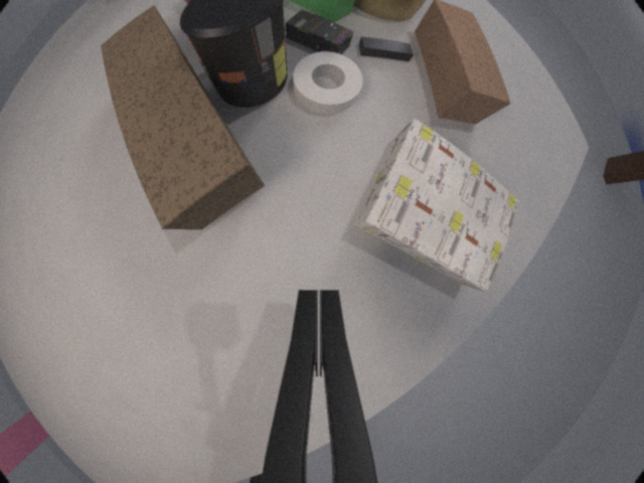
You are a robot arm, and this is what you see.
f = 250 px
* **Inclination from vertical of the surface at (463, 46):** 89 degrees
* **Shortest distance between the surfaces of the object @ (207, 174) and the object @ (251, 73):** 0.009 m
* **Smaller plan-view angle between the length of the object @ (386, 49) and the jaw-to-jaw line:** 3 degrees
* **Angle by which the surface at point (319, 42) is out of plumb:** 1 degree
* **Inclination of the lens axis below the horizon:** 85 degrees
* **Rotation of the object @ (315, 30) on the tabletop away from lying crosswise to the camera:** 32 degrees
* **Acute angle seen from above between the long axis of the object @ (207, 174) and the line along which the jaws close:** 57 degrees
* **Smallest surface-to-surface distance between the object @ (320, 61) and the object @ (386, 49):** 0.028 m
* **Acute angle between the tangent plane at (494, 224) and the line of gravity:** 90 degrees
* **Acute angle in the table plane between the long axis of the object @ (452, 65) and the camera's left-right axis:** 87 degrees
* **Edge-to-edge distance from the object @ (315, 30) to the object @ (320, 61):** 0.005 m
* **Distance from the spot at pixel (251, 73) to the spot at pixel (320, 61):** 0.081 m
